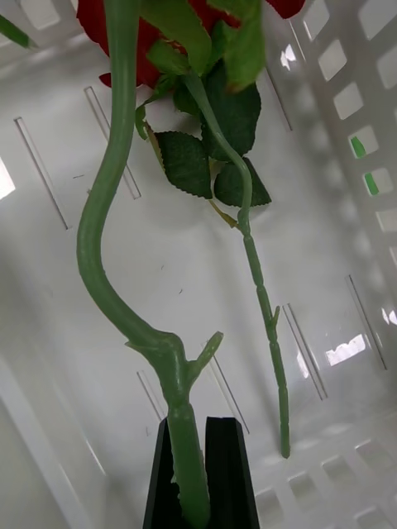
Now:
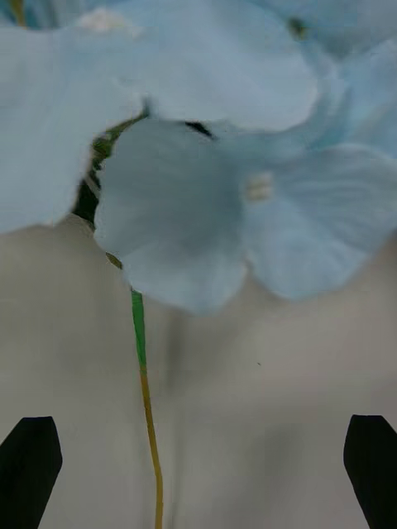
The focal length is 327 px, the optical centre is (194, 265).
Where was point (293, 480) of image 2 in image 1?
out of view
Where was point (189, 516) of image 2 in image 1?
out of view
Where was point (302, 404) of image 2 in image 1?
out of view
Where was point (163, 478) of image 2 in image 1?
out of view
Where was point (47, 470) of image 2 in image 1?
on the gripper
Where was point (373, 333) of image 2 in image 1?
out of view
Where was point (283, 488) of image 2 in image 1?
out of view
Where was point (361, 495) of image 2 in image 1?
on the gripper
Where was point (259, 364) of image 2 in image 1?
out of view
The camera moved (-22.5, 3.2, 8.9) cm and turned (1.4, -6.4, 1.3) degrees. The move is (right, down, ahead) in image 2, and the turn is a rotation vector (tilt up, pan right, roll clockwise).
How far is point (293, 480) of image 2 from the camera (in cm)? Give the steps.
Same point in image 1: out of view, so can't triangulate
Estimated depth ≈ 14.6 cm
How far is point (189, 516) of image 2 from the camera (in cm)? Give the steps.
Same point in image 1: out of view, so can't triangulate
Estimated depth ≈ 14.9 cm
